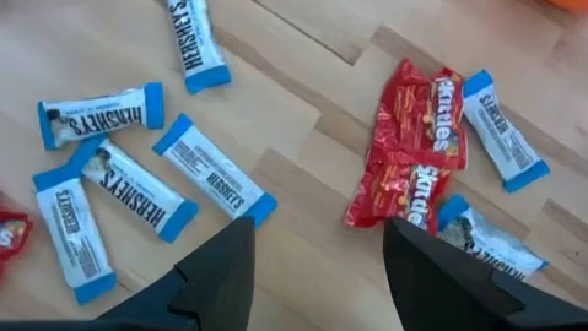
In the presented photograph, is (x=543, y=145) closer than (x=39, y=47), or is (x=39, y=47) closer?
(x=39, y=47)

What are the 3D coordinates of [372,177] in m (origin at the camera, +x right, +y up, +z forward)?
(0.058, -0.009, 0.296)

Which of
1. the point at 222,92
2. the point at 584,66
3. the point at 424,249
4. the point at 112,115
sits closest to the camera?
the point at 424,249

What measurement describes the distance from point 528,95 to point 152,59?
294mm

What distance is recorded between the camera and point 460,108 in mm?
297

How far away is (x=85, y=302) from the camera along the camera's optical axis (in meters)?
0.27

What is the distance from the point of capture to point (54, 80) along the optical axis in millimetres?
291

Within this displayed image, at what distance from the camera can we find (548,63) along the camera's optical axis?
0.32m

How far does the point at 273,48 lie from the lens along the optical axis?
306 millimetres

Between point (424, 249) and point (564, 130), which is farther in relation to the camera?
point (564, 130)

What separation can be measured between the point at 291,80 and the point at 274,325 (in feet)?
0.59

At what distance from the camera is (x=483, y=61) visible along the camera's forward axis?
318mm

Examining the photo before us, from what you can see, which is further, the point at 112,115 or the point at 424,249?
the point at 112,115

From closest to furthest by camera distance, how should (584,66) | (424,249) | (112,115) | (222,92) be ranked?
(424,249) < (112,115) < (222,92) < (584,66)

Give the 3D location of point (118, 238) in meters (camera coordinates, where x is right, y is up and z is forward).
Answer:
(-0.125, -0.052, 0.283)

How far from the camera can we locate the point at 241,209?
0.28m

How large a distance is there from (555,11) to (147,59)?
32.8 cm

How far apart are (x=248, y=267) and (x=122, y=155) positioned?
0.22 m

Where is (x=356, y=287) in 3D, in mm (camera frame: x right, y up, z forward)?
(46, -90, 292)

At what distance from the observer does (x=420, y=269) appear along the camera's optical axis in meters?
0.09

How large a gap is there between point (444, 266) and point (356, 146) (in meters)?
0.23

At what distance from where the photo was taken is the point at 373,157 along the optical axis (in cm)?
29.7

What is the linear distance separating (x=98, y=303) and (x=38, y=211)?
78 millimetres
